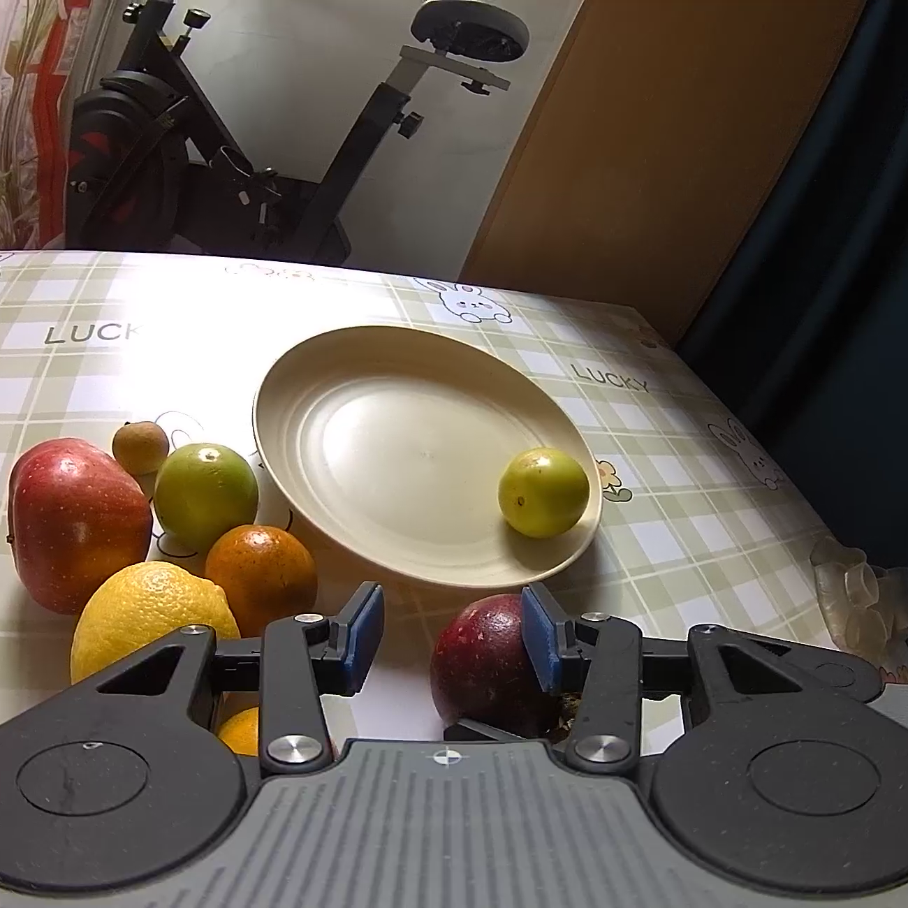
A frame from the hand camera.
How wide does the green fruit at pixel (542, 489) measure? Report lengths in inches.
1.8 inches
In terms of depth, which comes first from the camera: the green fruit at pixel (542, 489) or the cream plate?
the green fruit
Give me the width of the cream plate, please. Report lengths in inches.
7.5 inches
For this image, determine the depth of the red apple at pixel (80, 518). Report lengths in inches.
5.5 inches
